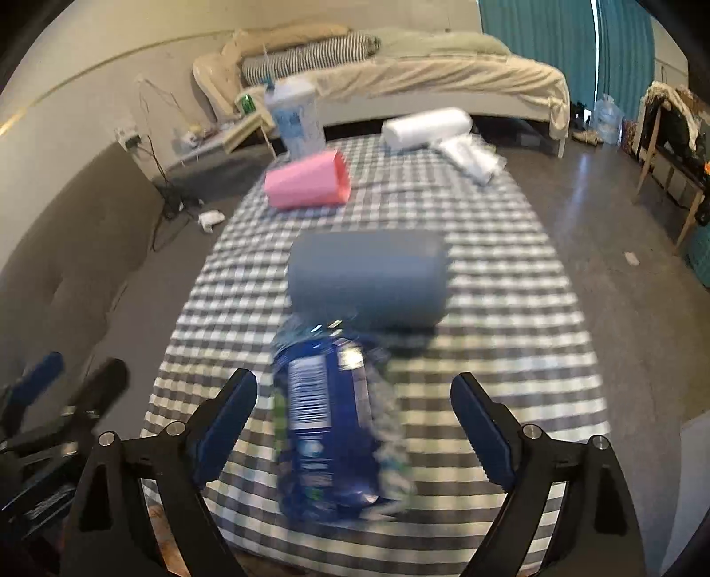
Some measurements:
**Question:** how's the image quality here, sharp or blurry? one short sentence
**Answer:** It's a bit blurry, most noticeably on the nearer objects, with dark corners around the frame.

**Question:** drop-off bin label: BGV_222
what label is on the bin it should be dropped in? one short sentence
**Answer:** The drop-off bin label is BGV_222.

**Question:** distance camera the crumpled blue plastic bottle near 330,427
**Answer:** Depth: 10.8 centimeters.

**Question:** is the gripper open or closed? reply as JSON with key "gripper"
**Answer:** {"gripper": "open"}

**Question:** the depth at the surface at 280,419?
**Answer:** 12.0 centimeters, roughly.

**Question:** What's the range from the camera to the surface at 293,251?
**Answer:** The depth is 17.4 centimeters.

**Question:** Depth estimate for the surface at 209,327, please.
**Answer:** Close to 24.2 centimeters.

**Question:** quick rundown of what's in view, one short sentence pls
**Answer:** A checkered cloth with a shiny blue package, a grey-blue cylinder, a pink cup-like object, a white roll and a tub on it, plus a bed and teal curtains behind.

